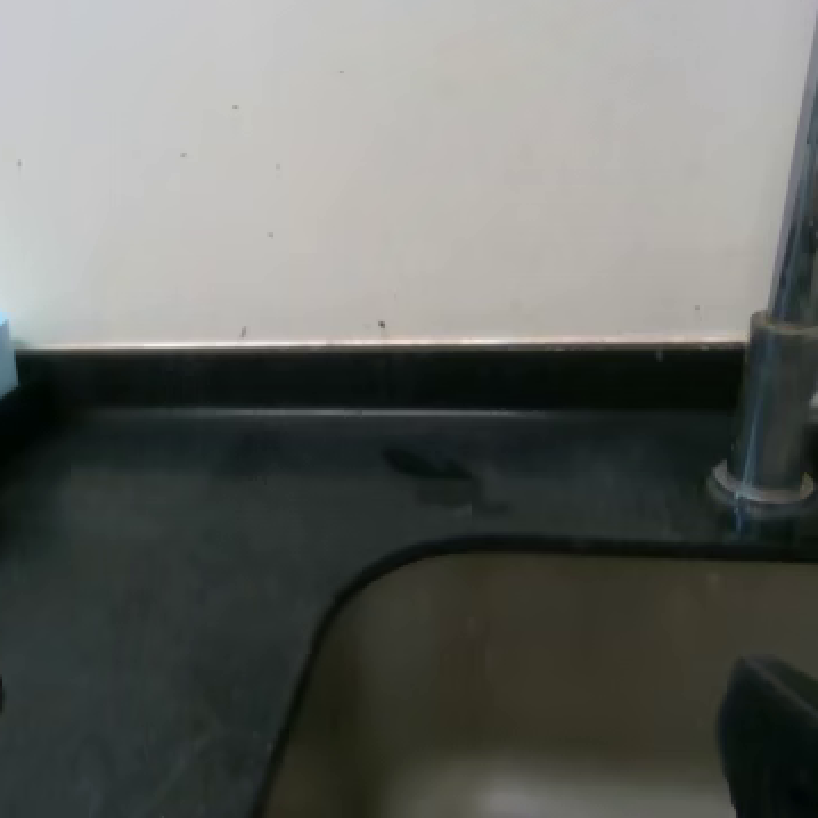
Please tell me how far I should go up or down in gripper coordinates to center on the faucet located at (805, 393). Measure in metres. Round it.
0.09 metres down
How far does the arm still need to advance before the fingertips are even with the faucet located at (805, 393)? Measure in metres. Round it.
0.26 metres
